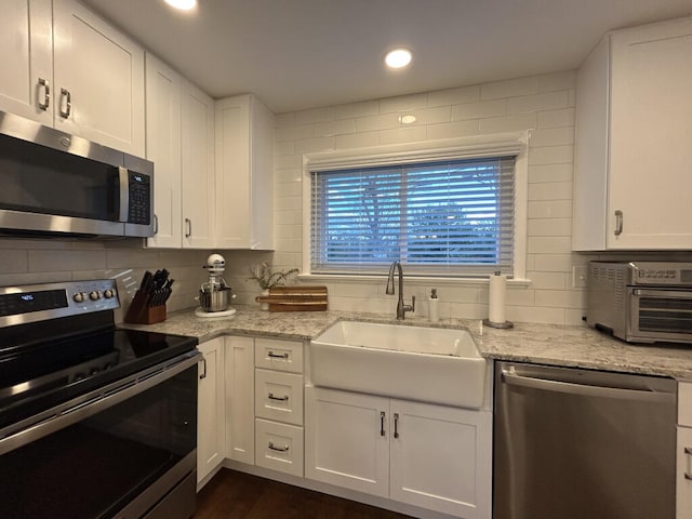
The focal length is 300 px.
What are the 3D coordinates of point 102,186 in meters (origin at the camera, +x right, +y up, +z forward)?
(-1.06, 0.32, 1.31)

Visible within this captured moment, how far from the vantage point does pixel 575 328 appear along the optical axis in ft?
5.63

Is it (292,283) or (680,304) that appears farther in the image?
(292,283)

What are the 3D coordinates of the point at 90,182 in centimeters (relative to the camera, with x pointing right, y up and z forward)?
(-107, 32, 126)

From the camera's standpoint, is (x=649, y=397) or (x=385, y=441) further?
(x=385, y=441)

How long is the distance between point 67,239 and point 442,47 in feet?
6.89

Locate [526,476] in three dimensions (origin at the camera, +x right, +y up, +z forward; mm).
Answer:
(762, -918, 1275)

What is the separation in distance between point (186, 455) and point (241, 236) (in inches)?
49.9

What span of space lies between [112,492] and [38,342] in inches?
28.7

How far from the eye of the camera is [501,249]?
192cm

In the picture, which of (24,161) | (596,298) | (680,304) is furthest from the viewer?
(596,298)

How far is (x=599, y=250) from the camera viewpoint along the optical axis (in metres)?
1.51

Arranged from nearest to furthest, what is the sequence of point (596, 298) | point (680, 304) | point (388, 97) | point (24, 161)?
point (24, 161), point (680, 304), point (596, 298), point (388, 97)

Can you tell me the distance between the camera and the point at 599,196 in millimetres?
1492

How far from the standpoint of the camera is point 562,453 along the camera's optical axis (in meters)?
1.23

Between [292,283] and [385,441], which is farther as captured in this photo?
[292,283]

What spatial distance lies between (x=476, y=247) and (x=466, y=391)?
3.19 feet

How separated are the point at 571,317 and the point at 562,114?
1.20 m

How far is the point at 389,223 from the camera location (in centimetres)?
214

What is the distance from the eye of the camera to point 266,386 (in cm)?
165

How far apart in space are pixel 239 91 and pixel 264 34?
620mm

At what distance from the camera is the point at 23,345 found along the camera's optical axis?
4.10 ft

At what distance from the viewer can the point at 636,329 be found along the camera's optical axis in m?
1.35
